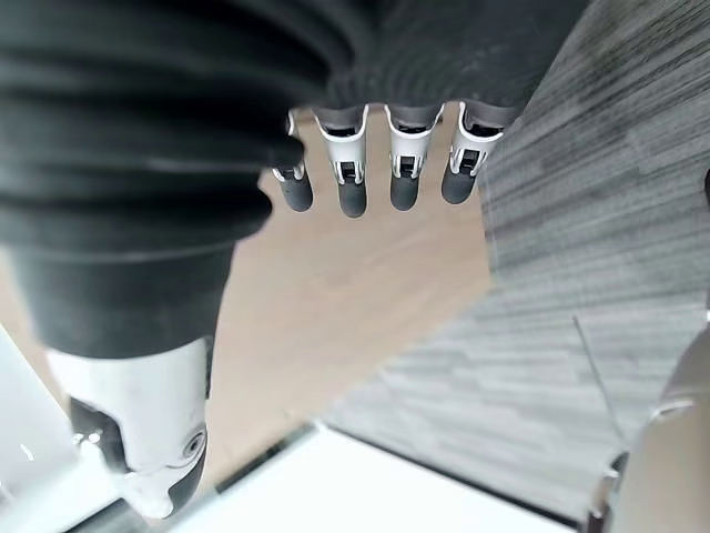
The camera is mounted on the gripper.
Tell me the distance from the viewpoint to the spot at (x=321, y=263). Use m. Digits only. 0.545
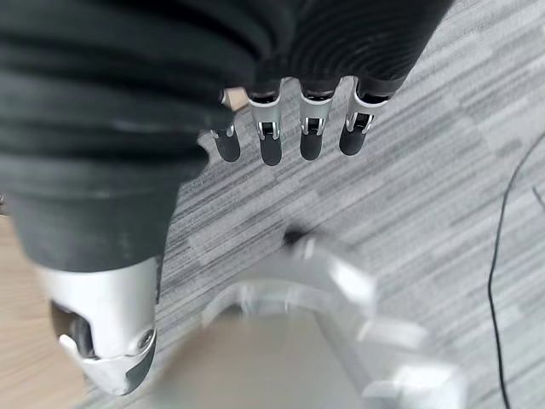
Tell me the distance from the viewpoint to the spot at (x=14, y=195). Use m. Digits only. 0.049
